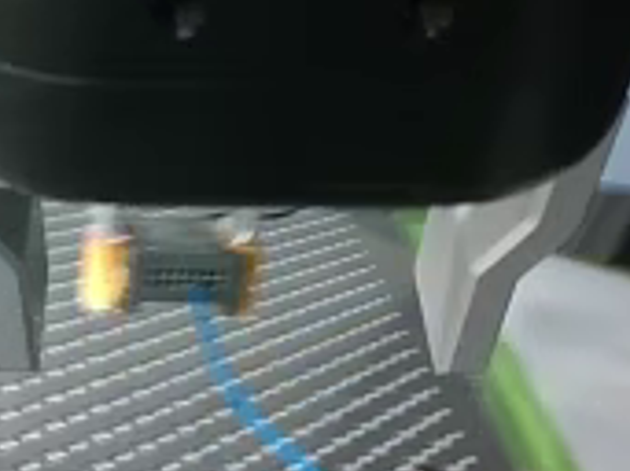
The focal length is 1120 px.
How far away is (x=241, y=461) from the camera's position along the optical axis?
0.485 m

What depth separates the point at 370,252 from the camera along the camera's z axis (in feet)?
2.518

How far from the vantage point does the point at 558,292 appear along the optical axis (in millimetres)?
841

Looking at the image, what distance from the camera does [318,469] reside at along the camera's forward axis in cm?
50.4

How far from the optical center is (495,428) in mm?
605

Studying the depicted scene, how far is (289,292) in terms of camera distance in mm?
659

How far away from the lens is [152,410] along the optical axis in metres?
0.494
